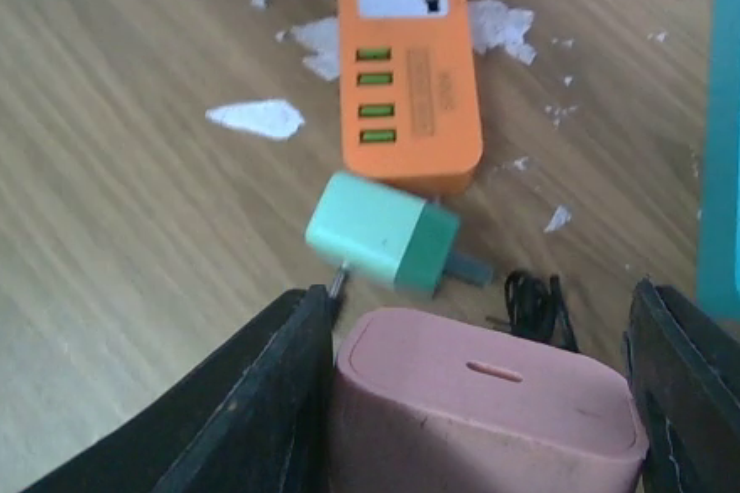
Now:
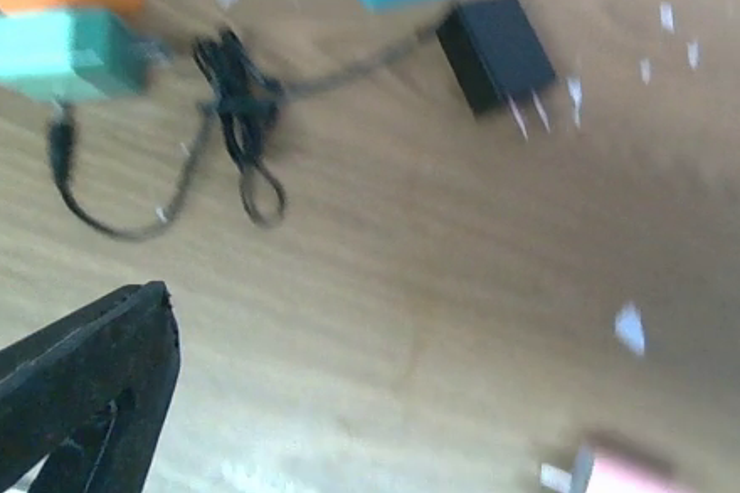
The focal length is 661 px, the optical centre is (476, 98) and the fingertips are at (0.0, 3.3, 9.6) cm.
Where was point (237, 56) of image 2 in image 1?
[555, 310]
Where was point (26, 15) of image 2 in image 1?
[370, 181]
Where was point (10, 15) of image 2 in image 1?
[354, 172]
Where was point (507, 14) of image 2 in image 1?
out of view
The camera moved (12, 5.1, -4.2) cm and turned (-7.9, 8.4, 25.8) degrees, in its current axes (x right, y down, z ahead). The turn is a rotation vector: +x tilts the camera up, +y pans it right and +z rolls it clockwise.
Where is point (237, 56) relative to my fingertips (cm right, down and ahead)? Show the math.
Match in image 1: (555, 310)
Lens distortion: small
With the camera's turn undone = (555, 310) rotated by (7.9, -8.4, -25.8) degrees = (521, 182)
Parallax in x = 521 - 237 = 284 px
Pixels from centre = 521 - 476 = 45 px
Depth = (focal length · move right - pixels from centre · move ahead) / parallax = (661 · 12 - 45 · (-4.2)) / 284 = (7932 - (-189)) / 284 = 8121 / 284 = 28.6 cm
Right of the camera = (x - centre x) · depth / focal length = (237 - 476) · 28.6 / 661 = -10.3 cm
Down from the camera = (y - centre y) · depth / focal length = (56 - 98) · 28.6 / 661 = -1.8 cm
Offset = (right, down, depth) - fingertips = (-10.3, -1.8, 28.6) - (0.0, 3.3, 9.6) = (-10.3, -5.1, 19.0) cm
If I closed now, would that point be between the fingertips? no
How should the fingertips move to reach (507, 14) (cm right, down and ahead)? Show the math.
Match in image 1: out of view, so can't triangulate
Estimated depth ≈ 28.6 cm
Right of the camera = (x - centre x) · depth / focal length = (507 - 476) · 28.6 / 661 = 1.3 cm
Down from the camera = (y - centre y) · depth / focal length = (14 - 98) · 28.6 / 661 = -3.6 cm
Offset = (right, down, depth) - fingertips = (1.3, -3.6, 28.6) - (0.0, 3.3, 9.6) = (1.3, -6.9, 19.0) cm
If I closed now, would that point be between the fingertips? no
